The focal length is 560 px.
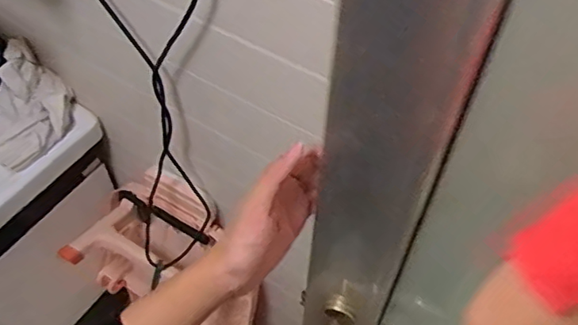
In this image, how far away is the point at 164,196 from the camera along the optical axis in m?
1.022

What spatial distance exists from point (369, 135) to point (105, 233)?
0.871 metres

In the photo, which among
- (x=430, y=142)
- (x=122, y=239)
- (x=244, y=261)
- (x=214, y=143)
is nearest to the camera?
(x=430, y=142)

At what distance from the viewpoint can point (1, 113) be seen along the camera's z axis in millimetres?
981

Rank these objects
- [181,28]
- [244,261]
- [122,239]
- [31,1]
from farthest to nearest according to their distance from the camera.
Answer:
[122,239] → [31,1] → [181,28] → [244,261]

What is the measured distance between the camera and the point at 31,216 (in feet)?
3.325

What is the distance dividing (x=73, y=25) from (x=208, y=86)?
24.7 centimetres

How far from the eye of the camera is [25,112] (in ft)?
3.240

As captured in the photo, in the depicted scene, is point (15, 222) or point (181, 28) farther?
point (15, 222)

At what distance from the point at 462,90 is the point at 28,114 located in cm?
87.6

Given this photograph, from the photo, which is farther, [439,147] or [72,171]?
[72,171]

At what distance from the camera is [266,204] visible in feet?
1.290

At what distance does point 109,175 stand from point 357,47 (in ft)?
3.090

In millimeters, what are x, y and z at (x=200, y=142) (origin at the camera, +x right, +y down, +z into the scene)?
(-139, -32, 876)

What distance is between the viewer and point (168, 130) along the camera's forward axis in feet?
2.744

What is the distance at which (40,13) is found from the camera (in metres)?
0.811

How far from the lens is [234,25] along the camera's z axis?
70.2 centimetres

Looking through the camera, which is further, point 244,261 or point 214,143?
point 214,143

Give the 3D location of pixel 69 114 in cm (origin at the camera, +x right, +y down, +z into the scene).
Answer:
(-40.0, -8.7, 102.1)

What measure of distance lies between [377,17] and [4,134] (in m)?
0.887

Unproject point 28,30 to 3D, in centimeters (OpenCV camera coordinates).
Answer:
(-39.1, -19.8, 84.4)

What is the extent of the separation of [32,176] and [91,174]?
0.497 ft

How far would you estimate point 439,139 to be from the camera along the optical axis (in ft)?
1.094
